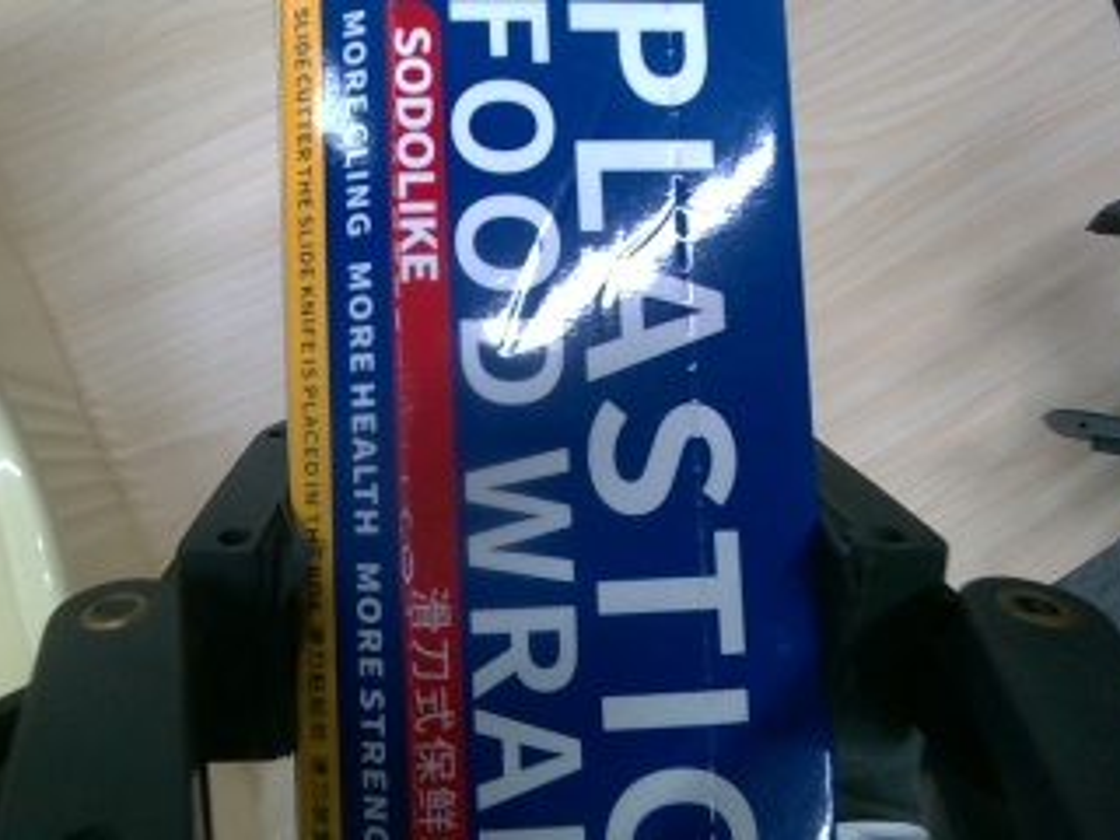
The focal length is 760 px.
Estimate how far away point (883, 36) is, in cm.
37.7
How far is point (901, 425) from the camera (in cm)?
37.8
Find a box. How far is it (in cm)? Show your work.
Location: (554, 470)
Endpoints: (293, 425), (807, 411)
Apparent span = √((807 - 293)² + (425 - 411)²) = 514 px
Actual span ≈ 5.5 cm
Depth = focal length × actual span / apparent span = 760 × 5.5 / 514 = 8.1 cm
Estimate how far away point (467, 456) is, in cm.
8.0
